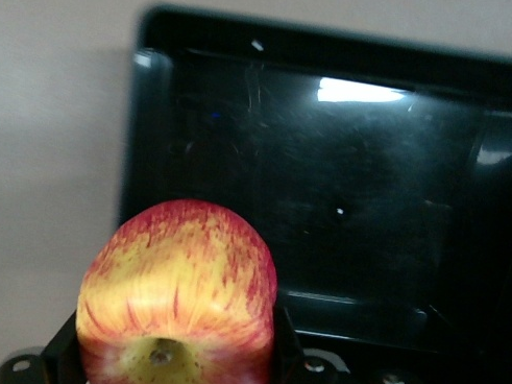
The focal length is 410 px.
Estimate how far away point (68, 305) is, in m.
0.352
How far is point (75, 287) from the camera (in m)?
0.348
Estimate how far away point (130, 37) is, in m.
0.307
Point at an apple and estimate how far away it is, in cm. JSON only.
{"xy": [175, 326], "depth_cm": 11.1}
